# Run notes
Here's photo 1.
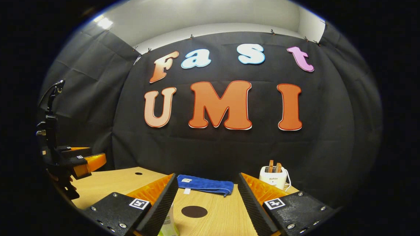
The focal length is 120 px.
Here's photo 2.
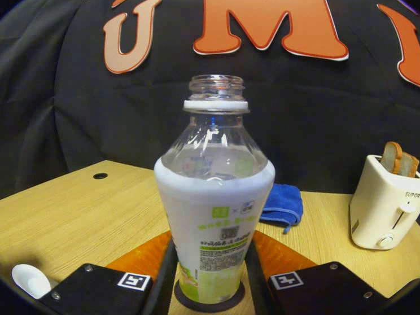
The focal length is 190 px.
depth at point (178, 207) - 0.074 m
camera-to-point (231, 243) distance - 0.082 m
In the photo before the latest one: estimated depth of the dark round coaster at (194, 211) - 0.265 m
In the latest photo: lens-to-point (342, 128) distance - 0.286 m
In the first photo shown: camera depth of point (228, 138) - 0.555 m
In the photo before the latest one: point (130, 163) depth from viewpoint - 0.626 m
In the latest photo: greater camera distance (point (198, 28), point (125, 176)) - point (125, 176)
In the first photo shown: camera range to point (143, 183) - 0.412 m
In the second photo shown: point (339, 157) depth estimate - 0.313 m
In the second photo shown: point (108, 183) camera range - 0.424 m
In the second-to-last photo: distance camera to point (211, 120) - 0.588 m
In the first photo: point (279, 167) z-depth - 0.367 m
